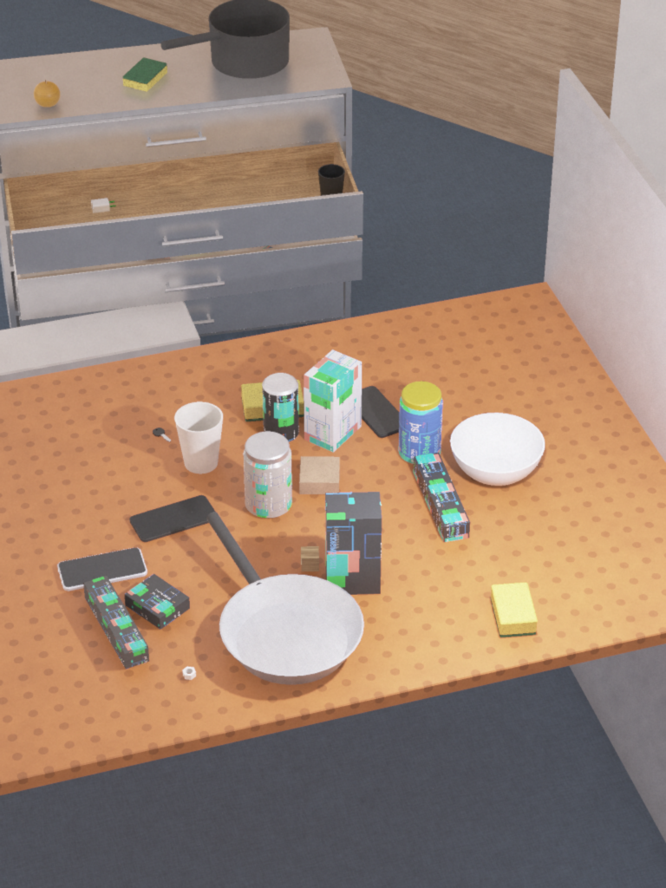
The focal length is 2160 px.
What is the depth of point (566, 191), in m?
4.206
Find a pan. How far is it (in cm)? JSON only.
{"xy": [287, 622], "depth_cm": 365.3}
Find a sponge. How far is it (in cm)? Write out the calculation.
Pixel: (513, 610)
Opposite edges: (493, 611), (533, 608)
Size in pixels = sqrt((533 - 493)^2 + (611 - 608)^2) = 40 px
Real size: about 6.7 cm
Distance from the camera = focal length * real size / size in pixels = 2160 * 6.7 / 40 = 361.8 cm
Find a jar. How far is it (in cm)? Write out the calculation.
Pixel: (267, 474)
Opposite edges: (266, 432), (268, 517)
Size in pixels = sqrt((268 - 266)^2 + (517 - 432)^2) = 85 px
Real size: about 15.6 cm
Distance from the camera = focal length * real size / size in pixels = 2160 * 15.6 / 85 = 396.4 cm
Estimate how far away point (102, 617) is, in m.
3.617
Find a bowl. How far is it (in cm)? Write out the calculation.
Pixel: (497, 447)
Opposite edges: (452, 449), (543, 449)
Size in pixels = 543 - 452 = 91 px
Real size: about 16.6 cm
Distance from the camera = focal length * real size / size in pixels = 2160 * 16.6 / 91 = 394.0 cm
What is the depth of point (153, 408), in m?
4.103
